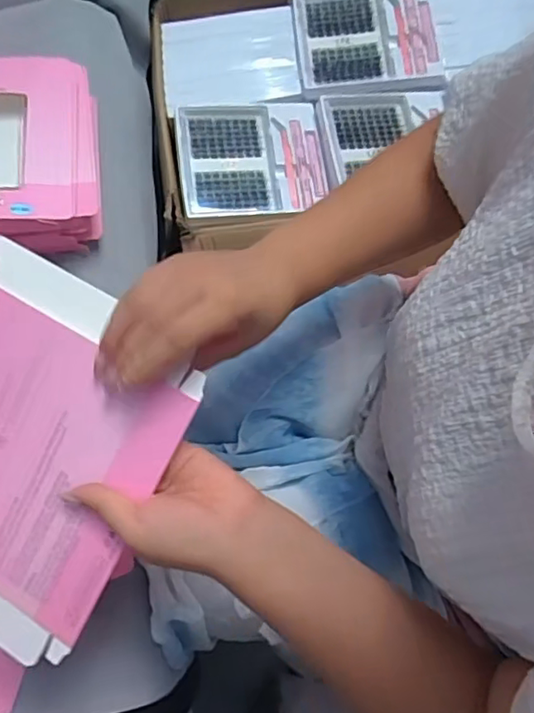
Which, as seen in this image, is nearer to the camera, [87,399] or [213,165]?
[87,399]

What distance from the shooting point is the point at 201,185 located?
70.5 cm

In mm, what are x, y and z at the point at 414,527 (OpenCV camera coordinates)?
(83, 96, 327)

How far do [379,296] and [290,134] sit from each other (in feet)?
0.905

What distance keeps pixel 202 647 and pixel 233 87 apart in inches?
25.74

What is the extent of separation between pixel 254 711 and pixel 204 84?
892 mm

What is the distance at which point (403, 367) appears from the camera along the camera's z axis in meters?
0.346

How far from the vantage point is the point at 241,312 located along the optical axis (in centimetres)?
34.2

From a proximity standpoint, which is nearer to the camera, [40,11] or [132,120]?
[40,11]

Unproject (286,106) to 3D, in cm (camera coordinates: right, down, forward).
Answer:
(2.5, -31.5, 74.6)

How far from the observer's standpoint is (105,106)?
2.464 feet

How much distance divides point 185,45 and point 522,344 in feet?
2.224

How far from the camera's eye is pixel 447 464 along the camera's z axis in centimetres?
30.9

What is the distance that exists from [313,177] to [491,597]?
560mm

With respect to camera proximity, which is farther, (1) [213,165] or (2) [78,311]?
(1) [213,165]

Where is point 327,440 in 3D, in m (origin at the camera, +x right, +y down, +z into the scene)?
(0.057, 0.080, 0.552)

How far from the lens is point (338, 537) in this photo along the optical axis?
49.8cm

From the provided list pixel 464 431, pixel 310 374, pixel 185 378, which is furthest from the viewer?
pixel 310 374

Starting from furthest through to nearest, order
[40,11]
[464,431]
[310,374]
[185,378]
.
[40,11] > [310,374] > [185,378] > [464,431]

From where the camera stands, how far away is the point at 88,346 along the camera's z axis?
368 mm

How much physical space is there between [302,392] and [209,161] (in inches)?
13.56

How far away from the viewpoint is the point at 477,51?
2.499ft

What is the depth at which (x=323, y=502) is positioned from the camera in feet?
1.700
